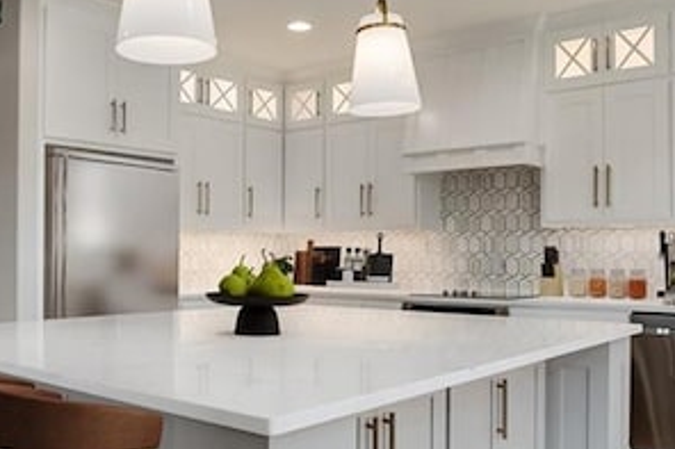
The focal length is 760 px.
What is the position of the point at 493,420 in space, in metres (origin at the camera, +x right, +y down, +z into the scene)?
(0.50, 0.63, 2.45)

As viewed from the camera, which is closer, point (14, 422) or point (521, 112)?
point (14, 422)

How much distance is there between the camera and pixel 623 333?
2.61m

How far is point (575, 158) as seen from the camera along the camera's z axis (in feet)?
15.3

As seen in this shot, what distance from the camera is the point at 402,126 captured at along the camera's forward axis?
534 centimetres

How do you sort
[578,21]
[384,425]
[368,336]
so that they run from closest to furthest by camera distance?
1. [384,425]
2. [368,336]
3. [578,21]

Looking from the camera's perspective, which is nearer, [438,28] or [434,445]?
[434,445]

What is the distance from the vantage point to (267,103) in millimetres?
5898

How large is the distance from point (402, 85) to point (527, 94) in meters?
2.38

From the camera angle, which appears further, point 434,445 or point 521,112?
point 521,112

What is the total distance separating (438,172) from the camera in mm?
5335

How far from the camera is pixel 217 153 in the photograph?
17.7 feet

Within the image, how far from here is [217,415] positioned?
1.24m

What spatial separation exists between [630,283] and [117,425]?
3.88 metres

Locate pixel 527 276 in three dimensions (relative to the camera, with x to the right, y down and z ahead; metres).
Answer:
(1.24, 0.35, 5.11)

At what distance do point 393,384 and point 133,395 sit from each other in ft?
1.64

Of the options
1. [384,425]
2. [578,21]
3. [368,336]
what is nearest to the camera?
[384,425]

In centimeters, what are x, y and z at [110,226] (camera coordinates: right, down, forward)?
(-130, 2, 426)

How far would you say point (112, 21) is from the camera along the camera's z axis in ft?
14.3

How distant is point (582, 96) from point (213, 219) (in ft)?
8.29

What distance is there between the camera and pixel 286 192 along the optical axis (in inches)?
234

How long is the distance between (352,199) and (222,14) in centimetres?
167

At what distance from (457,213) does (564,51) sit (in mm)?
1312
